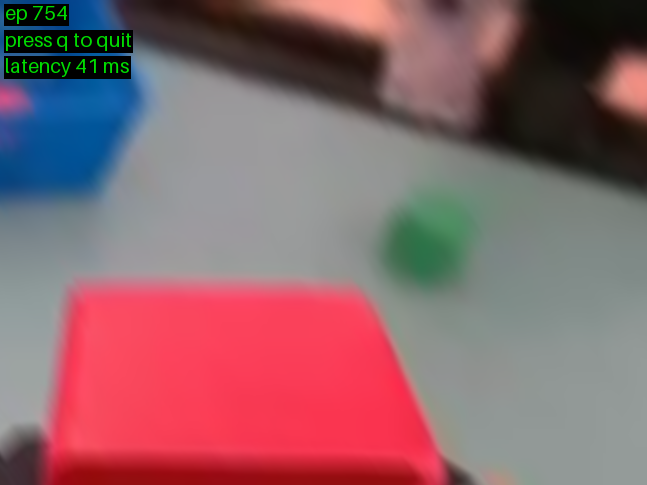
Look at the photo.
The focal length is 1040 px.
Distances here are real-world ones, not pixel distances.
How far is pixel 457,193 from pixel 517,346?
Approximately 103 mm
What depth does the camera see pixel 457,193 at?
Approximately 555 mm
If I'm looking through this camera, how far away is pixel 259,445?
Approximately 79 mm
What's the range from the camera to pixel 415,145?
Approximately 578 mm
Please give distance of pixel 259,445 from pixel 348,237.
Approximately 428 mm
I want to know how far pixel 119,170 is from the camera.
Approximately 499 mm
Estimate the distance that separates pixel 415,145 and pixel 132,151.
Approximately 157 mm
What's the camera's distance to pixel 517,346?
Approximately 482 mm
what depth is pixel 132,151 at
Approximately 512 mm
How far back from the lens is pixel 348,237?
Approximately 506 mm
